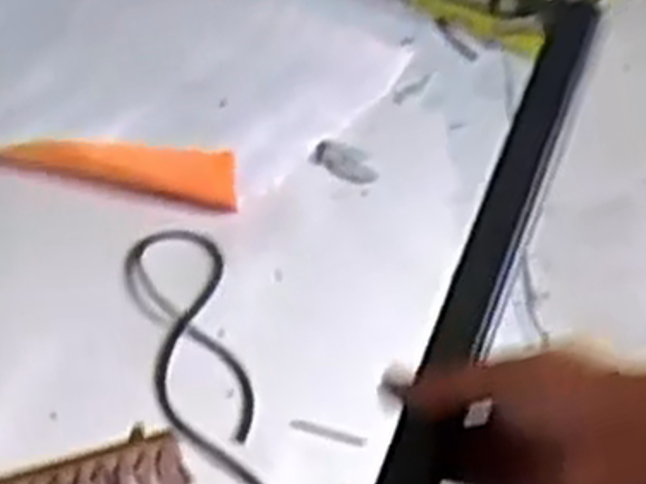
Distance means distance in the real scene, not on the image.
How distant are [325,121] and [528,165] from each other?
173.9 cm

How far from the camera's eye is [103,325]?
1955 millimetres

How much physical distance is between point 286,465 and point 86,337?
425 millimetres

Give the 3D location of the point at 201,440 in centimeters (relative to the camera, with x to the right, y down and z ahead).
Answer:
(-15.6, 25.9, 166.9)

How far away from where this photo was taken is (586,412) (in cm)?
54.4

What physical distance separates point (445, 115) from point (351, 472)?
0.952 m

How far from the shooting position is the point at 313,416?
178.6 cm

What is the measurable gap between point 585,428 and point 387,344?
1.412m

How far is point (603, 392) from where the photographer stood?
1.781ft

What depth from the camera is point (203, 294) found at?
197.6 centimetres

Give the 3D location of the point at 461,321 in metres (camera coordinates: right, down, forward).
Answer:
(0.063, 0.038, 0.620)

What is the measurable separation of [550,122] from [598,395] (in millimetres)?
166

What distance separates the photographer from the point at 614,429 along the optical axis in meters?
0.537

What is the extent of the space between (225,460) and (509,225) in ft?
3.501

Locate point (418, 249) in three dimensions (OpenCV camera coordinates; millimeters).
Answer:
(147, 15, 2130)

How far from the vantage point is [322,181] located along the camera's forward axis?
2.242 m

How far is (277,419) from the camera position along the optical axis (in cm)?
176.1

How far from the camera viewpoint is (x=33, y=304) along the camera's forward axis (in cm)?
195.1
